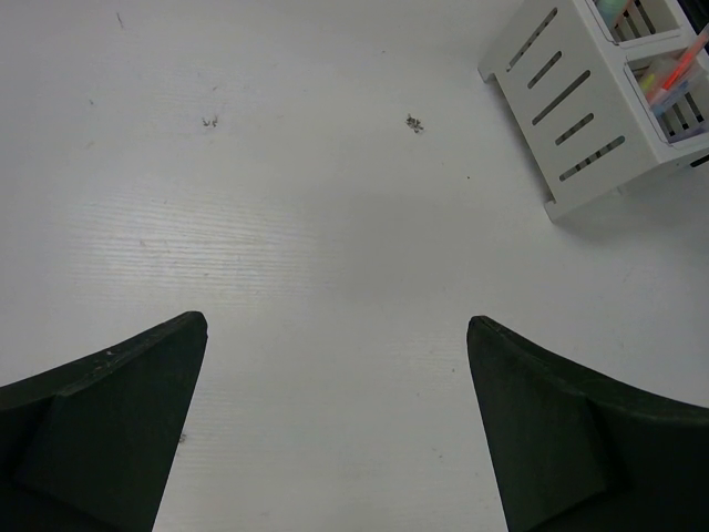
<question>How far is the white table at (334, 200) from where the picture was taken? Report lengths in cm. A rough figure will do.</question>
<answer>The camera sees the white table at (334, 200) at a depth of 40 cm.</answer>
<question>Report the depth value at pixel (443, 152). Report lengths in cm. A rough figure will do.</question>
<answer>The camera sees pixel (443, 152) at a depth of 44 cm.</answer>
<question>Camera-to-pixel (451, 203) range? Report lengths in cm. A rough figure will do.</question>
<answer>The depth of pixel (451, 203) is 42 cm.</answer>
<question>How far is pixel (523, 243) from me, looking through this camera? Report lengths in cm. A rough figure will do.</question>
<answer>Along the camera's viewing axis, pixel (523, 243) is 43 cm out.</answer>
